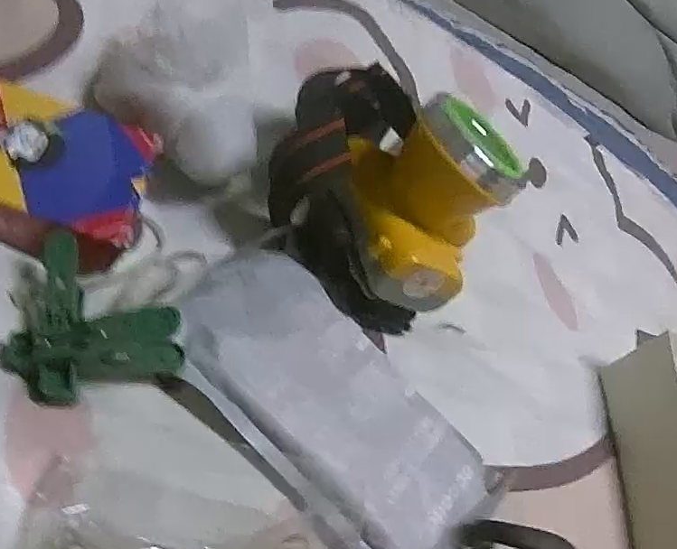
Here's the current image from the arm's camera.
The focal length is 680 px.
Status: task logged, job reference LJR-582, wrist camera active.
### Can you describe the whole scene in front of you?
I see a pale patterned cloth with several items lying on it. There is a yellow headlamp with a dark strap, a grey plastic-looking pouch, some green clothespin-like pieces, a white bundle and a colourful item at the left edge. The picture is a little blurry.

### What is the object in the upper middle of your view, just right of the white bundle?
It is a yellow headlamp with a dark strap.

### Does the point at <470, 330> lie farther from the camera than the point at <186, 529>? Write 1 for yes and 0 for no.
1

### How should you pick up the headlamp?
Grip its yellow body, keeping clear of the loose strap.

### Measured from the camera, is the yellow headlamp at pixel <418, 198> farther than the point at <459, 60>? Write 1 for yes and 0 for no.
0

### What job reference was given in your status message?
LJR-582

### Can you tell me whether the colourful folded packet at pixel <15, 158> or the point at <670, 294> is closer to the camera? Use a full sentence.
Checking the colourful folded packet at pixel <15, 158> against the point at <670, 294>, the one with less depth is the colourful folded packet at pixel <15, 158>.

### How much distance separates the camera from the grey plastic pouch at pixel <331, 392> in m? Round it. Use a full sentence.
Measured from the camera, the grey plastic pouch at pixel <331, 392> is 0.22 m away.

